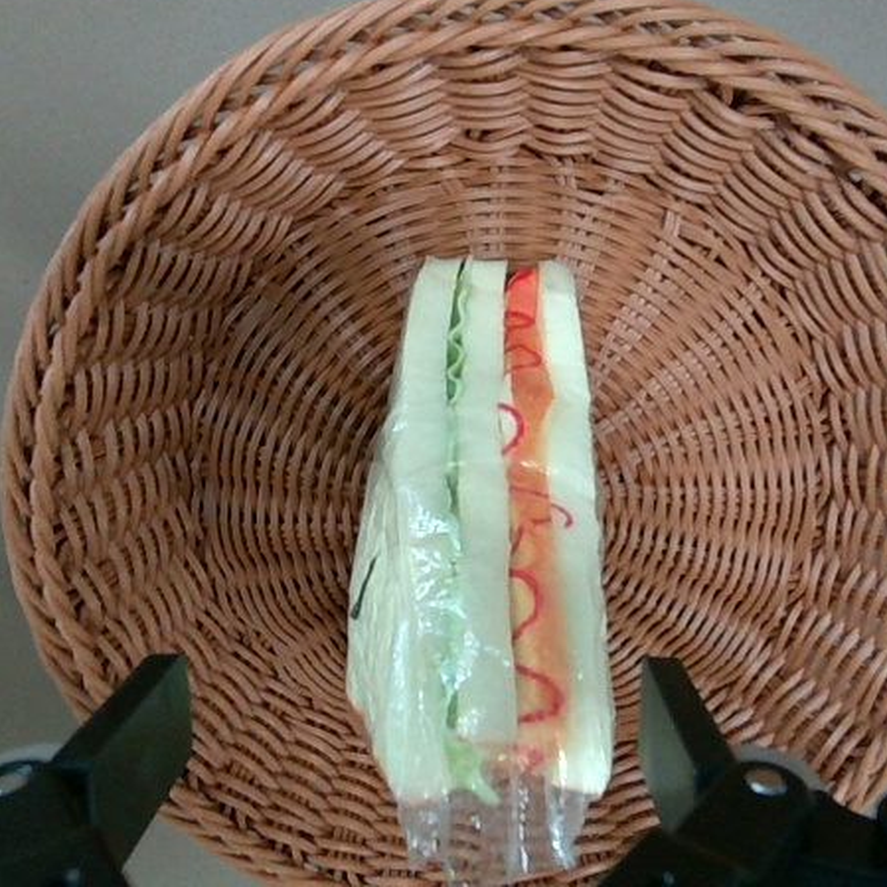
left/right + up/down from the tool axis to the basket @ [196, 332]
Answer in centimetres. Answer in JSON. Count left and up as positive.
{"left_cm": 7.6, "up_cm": 6.7}
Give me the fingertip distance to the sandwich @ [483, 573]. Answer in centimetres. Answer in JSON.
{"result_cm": 2.4}
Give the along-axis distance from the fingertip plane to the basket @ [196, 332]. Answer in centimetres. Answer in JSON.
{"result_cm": 9.1}
